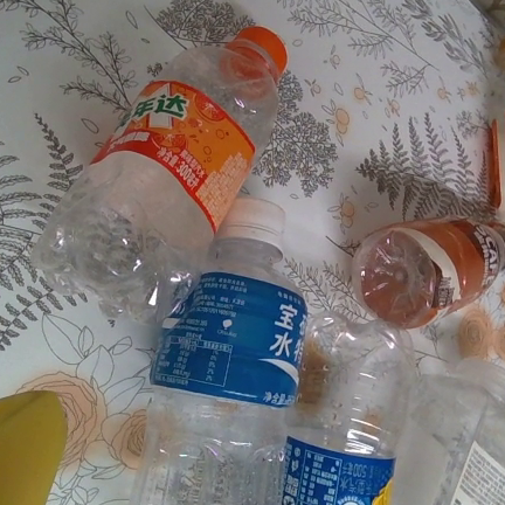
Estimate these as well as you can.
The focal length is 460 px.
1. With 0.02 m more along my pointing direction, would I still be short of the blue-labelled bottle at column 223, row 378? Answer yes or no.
yes
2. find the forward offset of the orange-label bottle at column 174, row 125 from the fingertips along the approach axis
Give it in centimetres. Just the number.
10.5
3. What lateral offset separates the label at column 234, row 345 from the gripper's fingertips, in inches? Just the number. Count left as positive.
+0.8
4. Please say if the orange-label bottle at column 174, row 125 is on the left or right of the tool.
left
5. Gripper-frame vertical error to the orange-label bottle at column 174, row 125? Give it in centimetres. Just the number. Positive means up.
+3.7
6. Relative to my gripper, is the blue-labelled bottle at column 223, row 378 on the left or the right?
left
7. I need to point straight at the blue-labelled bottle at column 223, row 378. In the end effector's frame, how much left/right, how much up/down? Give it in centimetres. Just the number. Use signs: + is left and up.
(+2.3, -4.6)
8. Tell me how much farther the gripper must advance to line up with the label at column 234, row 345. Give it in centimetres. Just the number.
6.8
